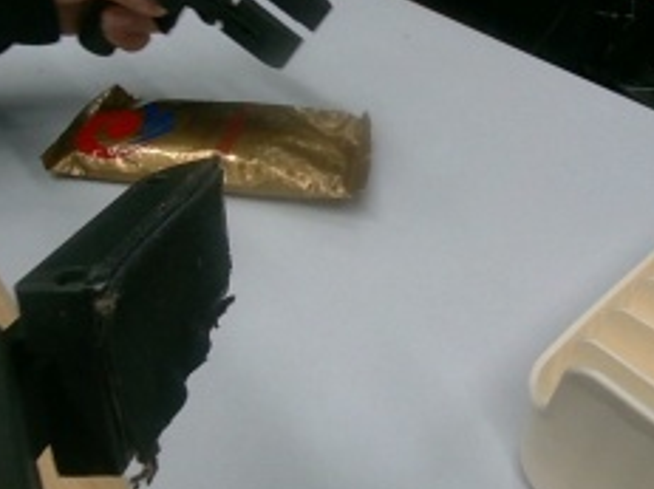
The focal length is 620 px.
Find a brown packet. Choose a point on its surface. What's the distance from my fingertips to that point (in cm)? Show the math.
Where the fingertips would meet: at (455, 202), depth ≈ 11.2 cm
Brown packet: at (293, 151), depth ≈ 39.0 cm
Ahead = object depth − fingertip depth = 39.0 − 11.2 = 27.8 cm
Right of the fingertips ≈ -8.1 cm
Down from the fingertips ≈ -1.6 cm
Total distance = √(ahead² + right² + down²) = √(27.8² + (-8.1)² + (-1.6)²) = 29.0 cm
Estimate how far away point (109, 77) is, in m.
0.494
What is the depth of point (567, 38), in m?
1.801
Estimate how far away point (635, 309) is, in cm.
27.7
